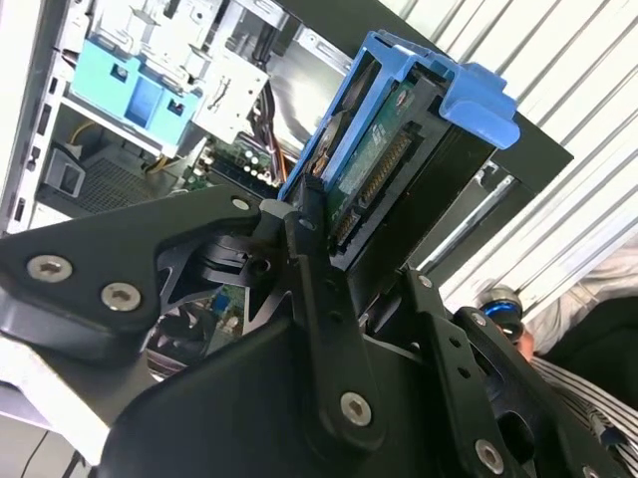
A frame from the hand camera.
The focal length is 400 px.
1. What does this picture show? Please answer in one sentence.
A black robotic gripper is at a hard drive in a blue caddy, with an open computer case behind it and a white slatted surface to the right.
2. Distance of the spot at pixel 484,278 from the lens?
Roughly 56.2 cm
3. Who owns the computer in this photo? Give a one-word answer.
Unknown
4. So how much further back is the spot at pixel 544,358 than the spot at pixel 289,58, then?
Roughly 49.6 cm
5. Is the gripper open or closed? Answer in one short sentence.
It looks partly open, with its fingers around the drive.
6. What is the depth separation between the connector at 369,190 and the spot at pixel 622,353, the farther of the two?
Roughly 65.2 cm
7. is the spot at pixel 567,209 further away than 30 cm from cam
Yes
